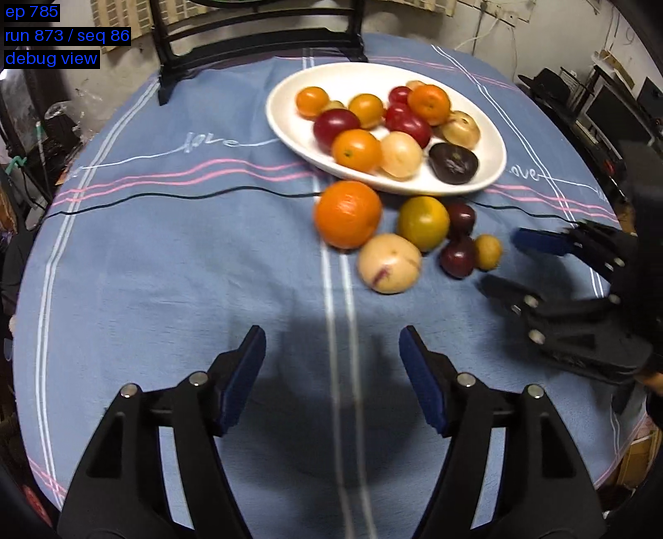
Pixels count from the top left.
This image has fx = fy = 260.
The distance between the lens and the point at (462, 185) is 7.8 inches.
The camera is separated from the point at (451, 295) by 6.6 inches.
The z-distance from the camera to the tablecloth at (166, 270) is 6.3 inches.
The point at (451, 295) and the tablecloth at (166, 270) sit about 8.3 inches from each other.
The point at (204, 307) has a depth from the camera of 6.0 inches.
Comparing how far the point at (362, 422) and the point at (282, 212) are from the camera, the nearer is the point at (362, 422).
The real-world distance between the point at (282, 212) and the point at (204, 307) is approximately 3.6 inches.
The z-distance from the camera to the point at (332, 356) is 5.8 inches.
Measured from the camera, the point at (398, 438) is 4.8 inches away.
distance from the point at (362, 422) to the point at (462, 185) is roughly 8.0 inches
